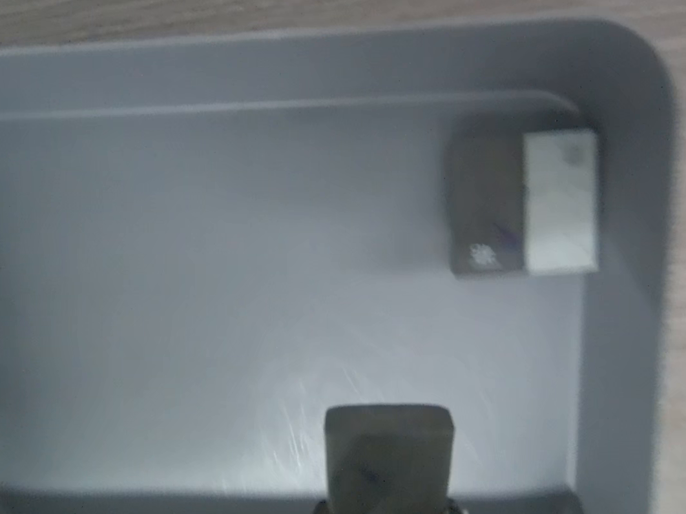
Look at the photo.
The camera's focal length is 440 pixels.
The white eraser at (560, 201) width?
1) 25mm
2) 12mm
1
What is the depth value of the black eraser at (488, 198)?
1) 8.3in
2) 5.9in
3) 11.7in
2
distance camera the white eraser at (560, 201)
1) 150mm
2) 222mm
1
